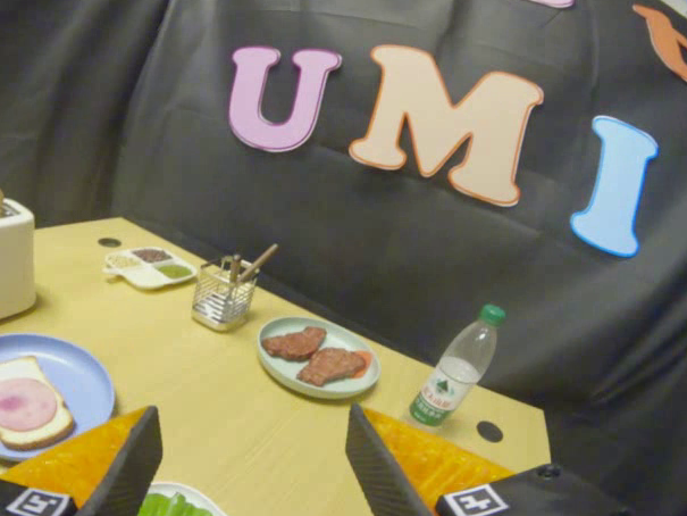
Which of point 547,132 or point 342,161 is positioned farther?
point 342,161

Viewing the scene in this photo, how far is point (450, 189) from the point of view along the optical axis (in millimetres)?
684

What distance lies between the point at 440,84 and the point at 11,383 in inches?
33.79

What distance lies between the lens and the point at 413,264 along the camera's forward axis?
2.443 ft

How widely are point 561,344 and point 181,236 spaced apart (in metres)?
0.985

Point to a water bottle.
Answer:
(452,372)

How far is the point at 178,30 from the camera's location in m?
0.816

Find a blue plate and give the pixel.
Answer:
(85, 375)

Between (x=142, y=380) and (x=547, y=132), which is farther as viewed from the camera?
(x=547, y=132)

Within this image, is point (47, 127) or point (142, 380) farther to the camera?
point (47, 127)

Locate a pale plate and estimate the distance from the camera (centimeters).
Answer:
(292,375), 51.5 centimeters

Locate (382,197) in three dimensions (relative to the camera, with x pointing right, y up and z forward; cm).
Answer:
(8.0, 13.9, 74.0)

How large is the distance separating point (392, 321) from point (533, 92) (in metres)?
0.613

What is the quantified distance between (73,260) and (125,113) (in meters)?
0.589

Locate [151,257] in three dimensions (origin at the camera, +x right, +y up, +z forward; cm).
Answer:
(-40.3, 0.4, 71.4)

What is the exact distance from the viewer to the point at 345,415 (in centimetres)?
47.4

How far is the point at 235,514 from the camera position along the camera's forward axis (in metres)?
0.270

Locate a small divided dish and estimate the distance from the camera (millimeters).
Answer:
(148, 267), 666 millimeters

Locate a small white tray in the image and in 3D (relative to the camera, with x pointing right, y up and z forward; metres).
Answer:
[216,509], at (-0.104, -0.274, 0.260)

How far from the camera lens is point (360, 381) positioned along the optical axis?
0.553 metres

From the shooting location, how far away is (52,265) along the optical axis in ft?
1.839

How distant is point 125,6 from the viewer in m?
0.694
